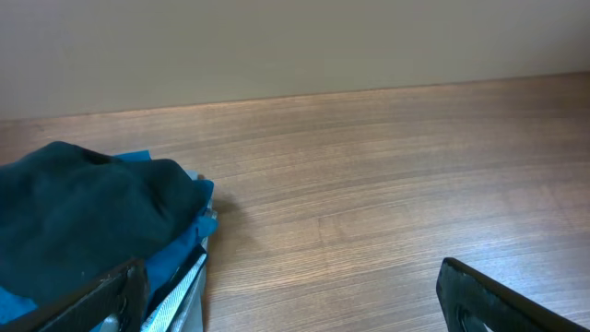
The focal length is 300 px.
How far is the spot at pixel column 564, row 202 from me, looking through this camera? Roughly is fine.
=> 58cm
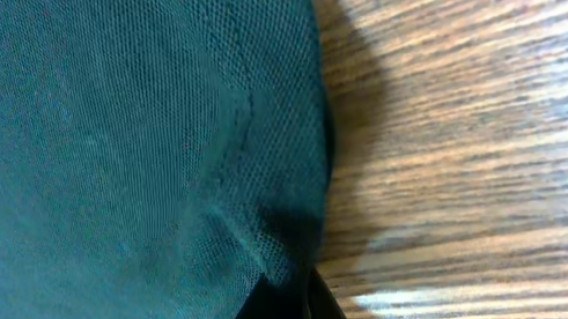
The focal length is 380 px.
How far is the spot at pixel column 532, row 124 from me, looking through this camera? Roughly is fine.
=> 6cm
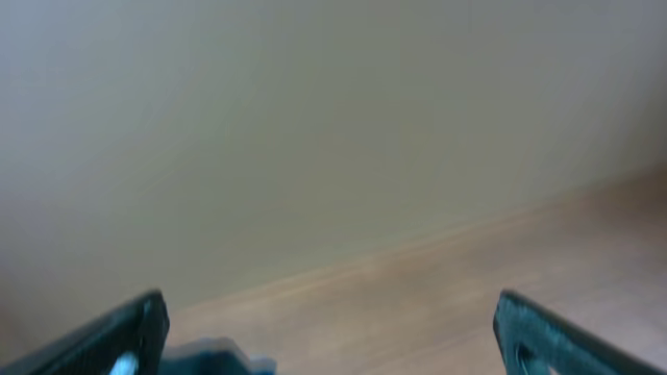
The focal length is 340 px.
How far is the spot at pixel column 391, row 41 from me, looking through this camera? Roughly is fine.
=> 50cm
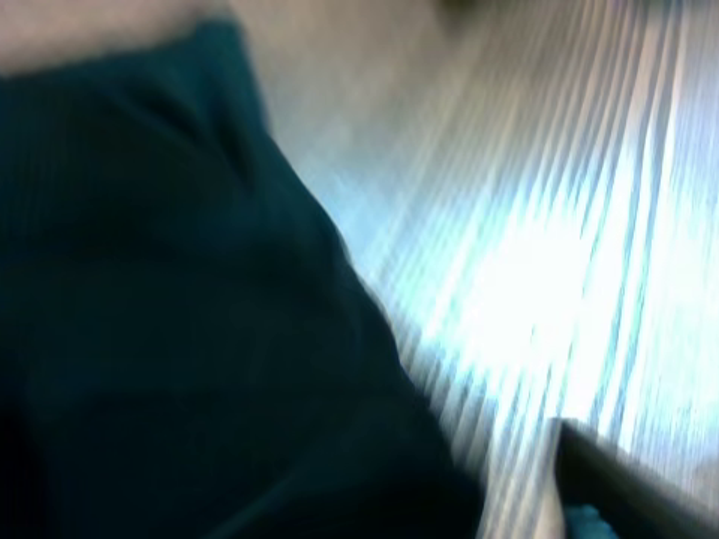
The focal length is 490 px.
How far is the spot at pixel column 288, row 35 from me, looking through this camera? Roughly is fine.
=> 22cm
